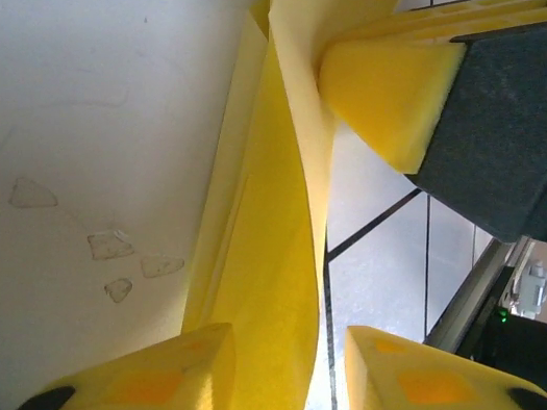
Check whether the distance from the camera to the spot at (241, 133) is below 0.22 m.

Yes

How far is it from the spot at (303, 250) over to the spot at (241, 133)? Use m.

Approx. 0.033 m

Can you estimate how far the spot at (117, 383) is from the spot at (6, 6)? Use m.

Approx. 0.061 m

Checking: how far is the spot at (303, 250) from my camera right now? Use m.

Approx. 0.105 m

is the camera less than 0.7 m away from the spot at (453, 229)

Yes

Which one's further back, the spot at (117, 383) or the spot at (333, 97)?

The spot at (333, 97)

